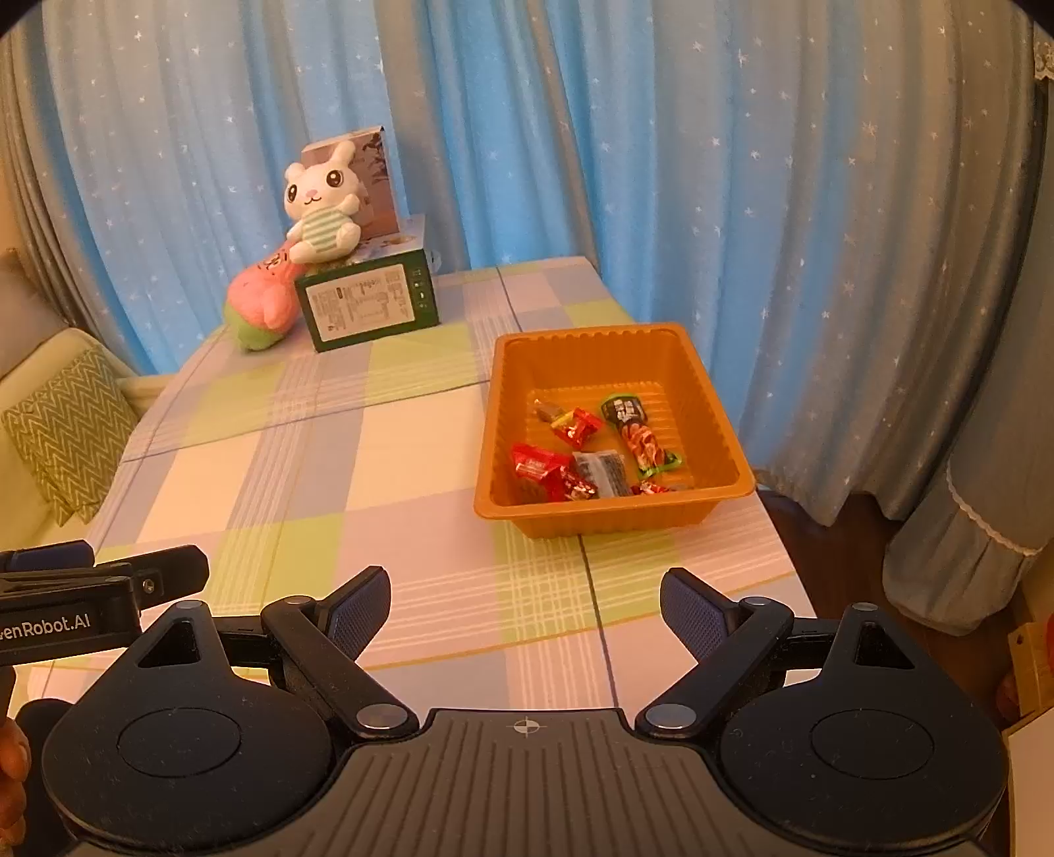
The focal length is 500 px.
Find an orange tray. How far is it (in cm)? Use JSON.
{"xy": [580, 367], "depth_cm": 56.0}
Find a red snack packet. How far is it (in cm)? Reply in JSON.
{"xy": [547, 468], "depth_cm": 38.7}
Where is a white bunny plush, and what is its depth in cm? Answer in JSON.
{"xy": [323, 194], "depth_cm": 60.9}
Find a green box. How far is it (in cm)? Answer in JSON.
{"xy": [375, 293], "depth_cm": 67.9}
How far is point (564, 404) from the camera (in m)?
0.553
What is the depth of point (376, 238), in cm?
73.4
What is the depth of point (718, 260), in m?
0.876
